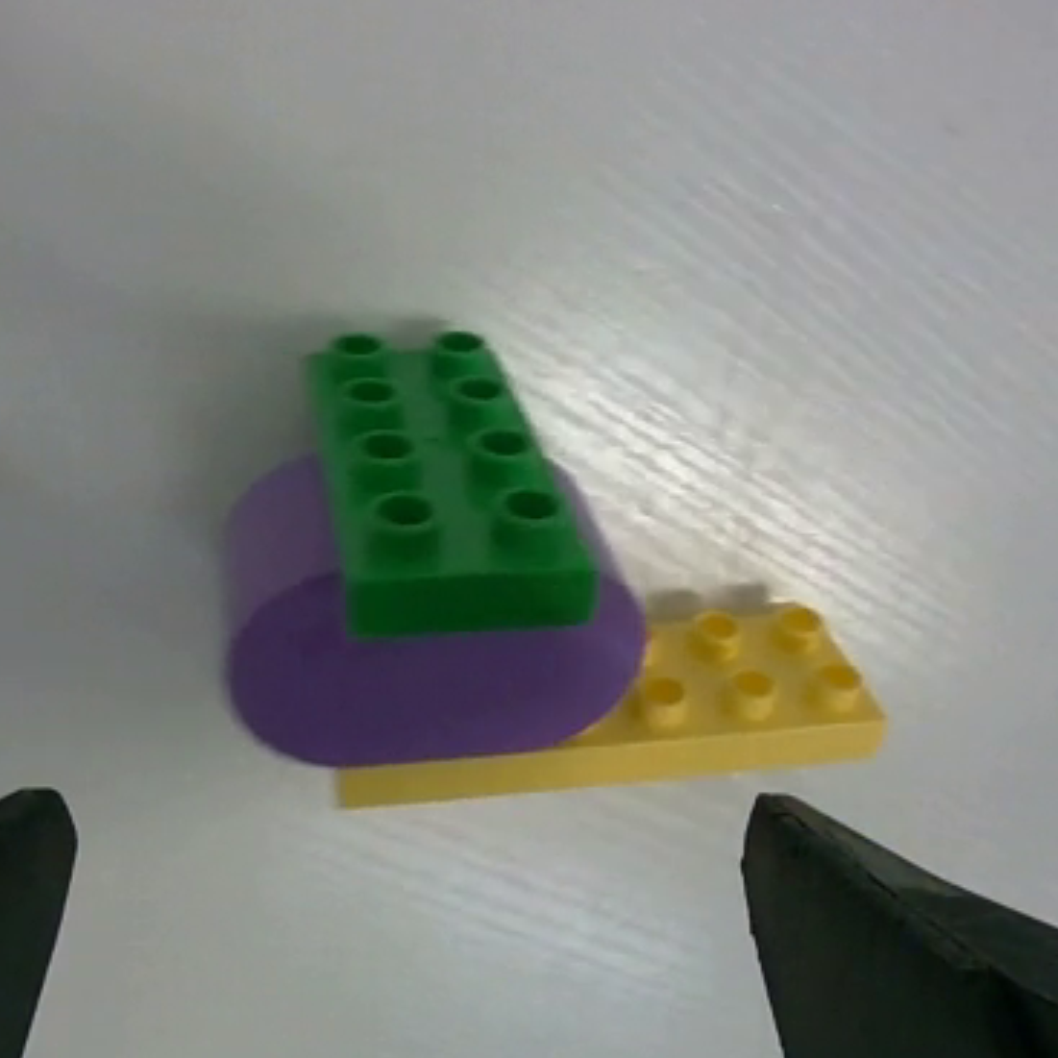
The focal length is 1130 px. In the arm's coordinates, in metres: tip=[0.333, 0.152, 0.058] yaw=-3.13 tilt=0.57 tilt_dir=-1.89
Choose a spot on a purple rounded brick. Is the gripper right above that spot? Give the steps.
Purple rounded brick: at (384, 681)
Spot straight below the gripper: (381, 760)
Gap right in the picture ≈ 0.001 m
Gap up in the picture ≈ 0.013 m
Picture right, in the arm's axes = (cos(yaw), sin(yaw)) = (cos(-3.13), sin(-3.13)) = (-1.000, -0.012)
Picture up, in the arm's axes = (-sin(yaw), cos(yaw)) = (0.012, -1.000)
Move = gap right × picture right + gap up × picture up = 0.001 × (-1.000, -0.012) + 0.013 × (0.012, -1.000) = (-0.001, -0.013) m
New position = tip + move = (0.333, 0.152) + (-0.001, -0.013) = (0.332, 0.139) m
Distance to move = √((-0.001)² + (-0.013)²) = 0.013 m
Lined up (within 0.02 m)? 0.013 < 0.02, so yes
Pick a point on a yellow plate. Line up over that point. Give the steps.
Yellow plate: at (756, 710)
Spot straight below the gripper: (381, 760)
Gap right in the picture ≈ 0.067 m
Gap up in the picture ≈ -0.003 m
Picture right, in the arm's axes = (cos(yaw), sin(yaw)) = (cos(-3.13), sin(-3.13)) = (-1.000, -0.012)
Picture up, in the arm's axes = (-sin(yaw), cos(yaw)) = (0.012, -1.000)
Move = gap right × picture right + gap up × picture up = 0.067 × (-1.000, -0.012) + (-0.003) × (0.012, -1.000) = (-0.067, 0.002) m
New position = tip + move = (0.333, 0.152) + (-0.067, 0.002) = (0.266, 0.154) m
Distance to move = √((-0.067)² + 0.002²) = 0.067 m
Lined up already (within 0.02 m)? 0.067 ≥ 0.02, so no
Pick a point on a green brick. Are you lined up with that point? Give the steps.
Green brick: at (445, 485)
Spot straight below the gripper: (381, 760)
Gap right in the picture ≈ 0.009 m
Gap up in the picture ≈ 0.041 m
Picture right, in the arm's axes = (cos(yaw), sin(yaw)) = (cos(-3.13), sin(-3.13)) = (-1.000, -0.012)
Picture up, in the arm's axes = (-sin(yaw), cos(yaw)) = (0.012, -1.000)
Move = gap right × picture right + gap up × picture up = 0.009 × (-1.000, -0.012) + 0.041 × (0.012, -1.000) = (-0.009, -0.041) m
New position = tip + move = (0.333, 0.152) + (-0.009, -0.041) = (0.324, 0.111) m
Distance to move = √((-0.009)² + (-0.041)²) = 0.042 m
Lined up (within 0.02 m)? 0.042 ≥ 0.02, so no
